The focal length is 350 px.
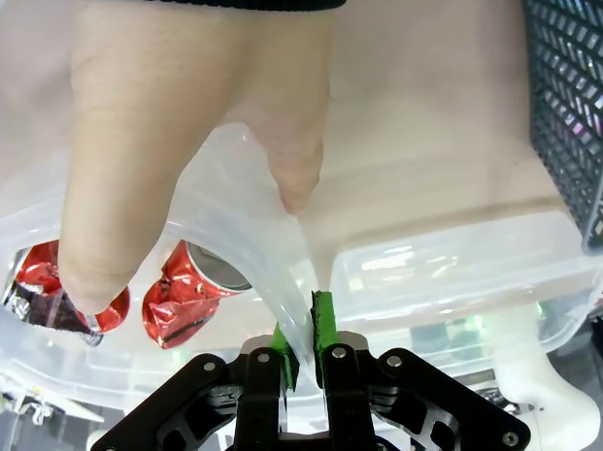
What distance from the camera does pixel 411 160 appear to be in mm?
306

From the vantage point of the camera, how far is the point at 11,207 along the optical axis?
349mm

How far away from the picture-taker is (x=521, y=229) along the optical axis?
363 millimetres

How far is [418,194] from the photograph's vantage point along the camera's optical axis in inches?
13.14

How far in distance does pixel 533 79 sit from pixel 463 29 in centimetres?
7.7

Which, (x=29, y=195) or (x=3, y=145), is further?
(x=29, y=195)

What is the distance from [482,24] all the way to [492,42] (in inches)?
0.69

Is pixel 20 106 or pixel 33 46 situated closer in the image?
pixel 33 46

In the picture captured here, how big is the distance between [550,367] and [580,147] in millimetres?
492

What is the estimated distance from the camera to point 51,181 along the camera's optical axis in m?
0.324

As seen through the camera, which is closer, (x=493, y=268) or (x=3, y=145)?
(x=3, y=145)

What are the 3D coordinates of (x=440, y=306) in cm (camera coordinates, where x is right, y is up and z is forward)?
(20.1, -11.6, 47.5)

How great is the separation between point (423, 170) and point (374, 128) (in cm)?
6.6

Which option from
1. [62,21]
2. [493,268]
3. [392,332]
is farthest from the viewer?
[392,332]

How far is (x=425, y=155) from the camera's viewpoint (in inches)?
11.88

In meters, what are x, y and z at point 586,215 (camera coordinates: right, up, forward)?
(0.204, 0.009, 0.193)

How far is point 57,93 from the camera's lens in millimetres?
252

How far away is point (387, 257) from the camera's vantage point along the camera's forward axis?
39.9cm

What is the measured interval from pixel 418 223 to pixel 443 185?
5.4 centimetres

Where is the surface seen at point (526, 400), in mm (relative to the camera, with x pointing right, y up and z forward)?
(402, -307, 479)

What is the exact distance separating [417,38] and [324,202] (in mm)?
177

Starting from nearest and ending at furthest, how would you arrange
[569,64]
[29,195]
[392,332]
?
[569,64]
[29,195]
[392,332]

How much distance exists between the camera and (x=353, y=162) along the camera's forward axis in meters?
0.310
